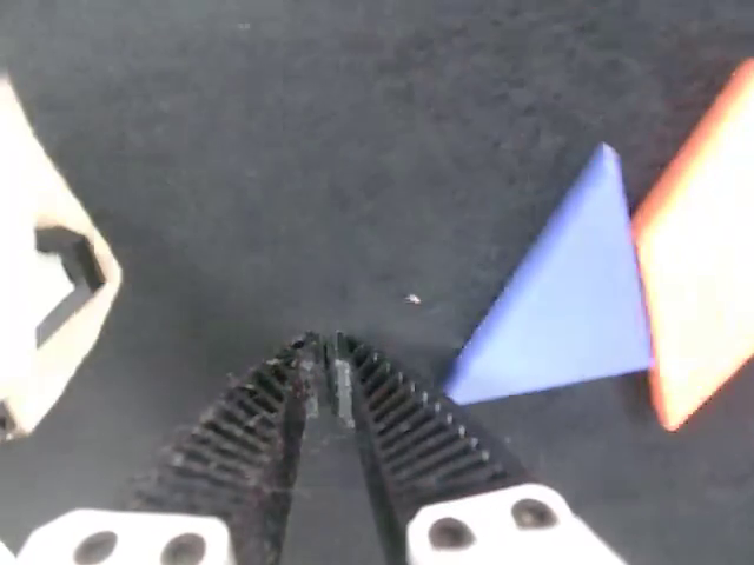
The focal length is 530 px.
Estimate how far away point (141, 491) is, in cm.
8.2
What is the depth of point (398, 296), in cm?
12.4
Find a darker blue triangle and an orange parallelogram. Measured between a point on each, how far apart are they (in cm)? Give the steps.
Darker blue triangle: pixel (567, 324), depth ~ 11.5 cm
Orange parallelogram: pixel (695, 220), depth ~ 9.9 cm
Difference in the image plane ~ 2.7 cm
Depth difference = 11.5 - 9.9 = 1.6 cm
Distance = sqrt(difference in the image plane**2 + depth difference**2) = sqrt(2.7**2 + 1.6**2) = 3.1 cm
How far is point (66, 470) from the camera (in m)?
0.16
